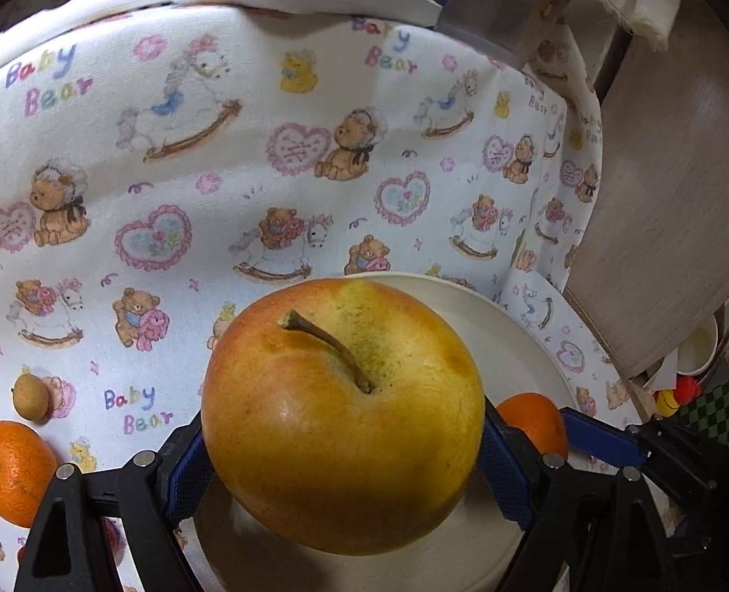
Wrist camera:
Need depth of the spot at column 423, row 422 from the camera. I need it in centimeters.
6.9 centimeters

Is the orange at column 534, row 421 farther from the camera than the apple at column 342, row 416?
yep

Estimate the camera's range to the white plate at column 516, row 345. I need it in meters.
0.168 meters

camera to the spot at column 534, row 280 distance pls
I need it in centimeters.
27.8 centimeters

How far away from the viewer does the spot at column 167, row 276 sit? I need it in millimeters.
126 millimeters

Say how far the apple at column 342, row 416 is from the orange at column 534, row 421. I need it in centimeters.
9.5 centimeters

